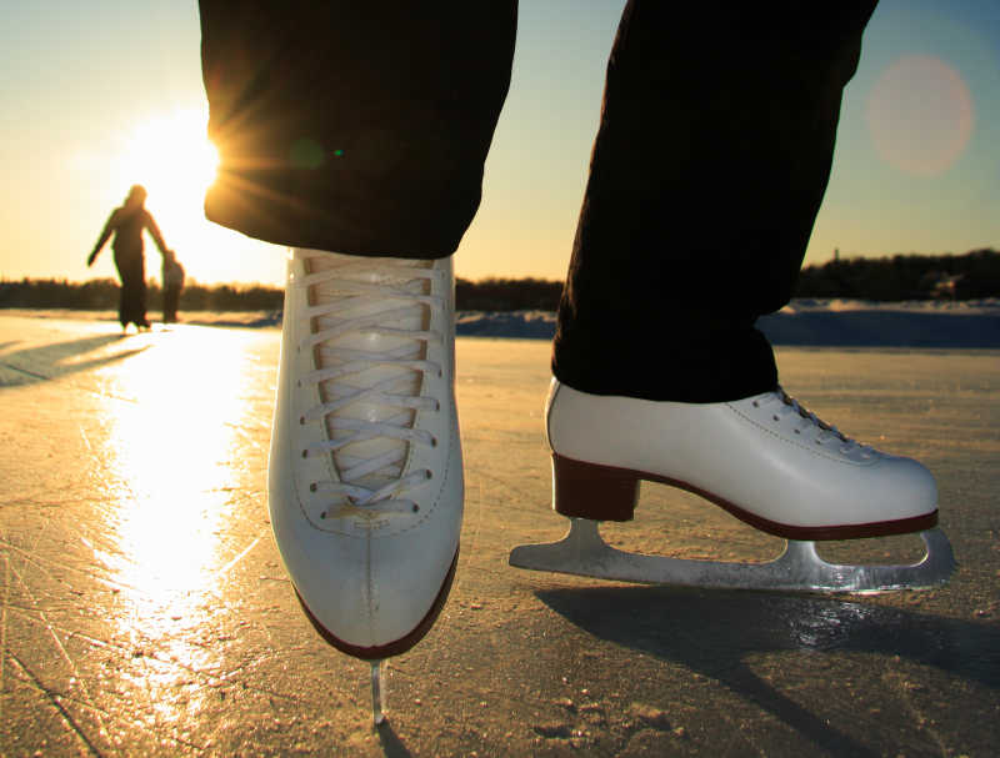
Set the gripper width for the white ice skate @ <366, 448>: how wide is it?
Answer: Maybe 10.0 centimeters.
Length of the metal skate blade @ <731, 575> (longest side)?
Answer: Looks like 26.7 centimeters.
